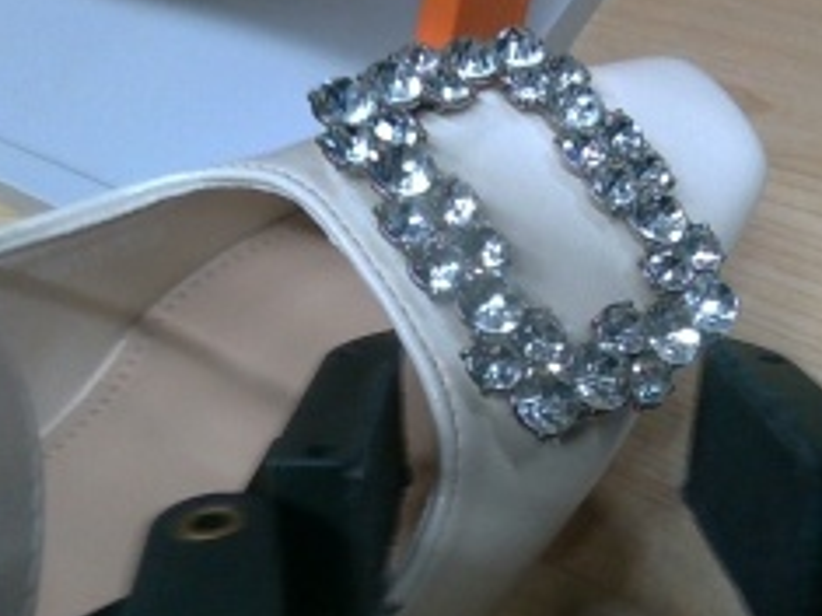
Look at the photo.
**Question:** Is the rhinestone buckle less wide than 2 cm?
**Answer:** No.

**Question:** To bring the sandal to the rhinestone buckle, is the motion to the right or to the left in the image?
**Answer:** Right.

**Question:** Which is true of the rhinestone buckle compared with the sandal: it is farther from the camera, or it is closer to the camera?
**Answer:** Closer.

